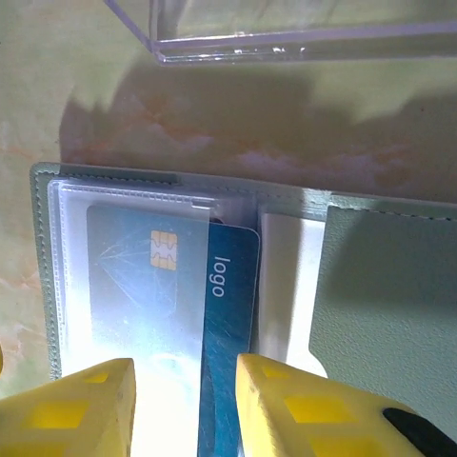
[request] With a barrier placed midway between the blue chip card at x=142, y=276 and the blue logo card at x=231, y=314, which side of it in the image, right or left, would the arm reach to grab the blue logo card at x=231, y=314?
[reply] right
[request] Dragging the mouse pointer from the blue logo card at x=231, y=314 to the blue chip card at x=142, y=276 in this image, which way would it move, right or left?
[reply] left
